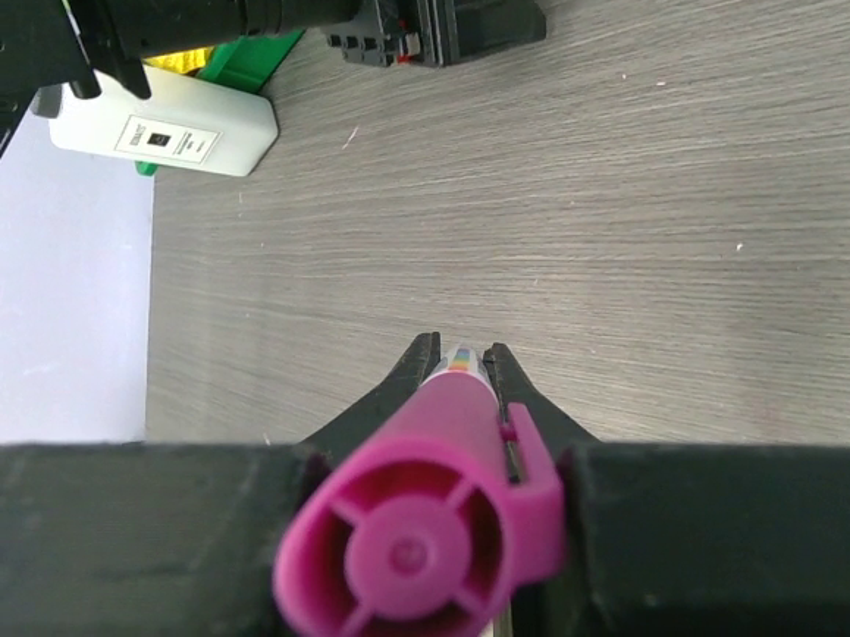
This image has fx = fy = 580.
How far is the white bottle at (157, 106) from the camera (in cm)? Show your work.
True size ≈ 7.7 cm
Endpoints: (149, 160), (164, 70)
Apparent size = √((164 − 149)² + (160 − 70)²) = 91 px
Depth = focal length × true size / apparent size = 580 × 7.7 / 91 = 49.1 cm
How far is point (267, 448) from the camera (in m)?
0.035
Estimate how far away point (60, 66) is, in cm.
19.8
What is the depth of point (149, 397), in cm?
73.8
